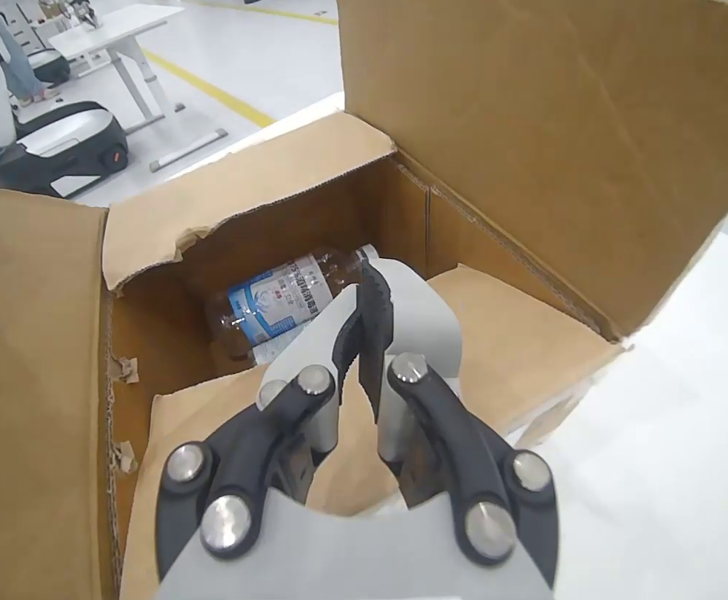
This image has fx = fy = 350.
Question: How much distance separates the camera from the tabletop at (716, 464) (metres)? Round it.
Answer: 0.24 m

Question: I want to know how far pixel (587, 451) is from the camera. (Unit: metres) Round it.
Answer: 0.27 m

Question: How far off is pixel (247, 57) from whoever took this picture (metres)? Round it.
Answer: 2.74 m

Question: Which of pixel (572, 563) and pixel (234, 168) is at the front, depth-wise?
Answer: pixel (572, 563)

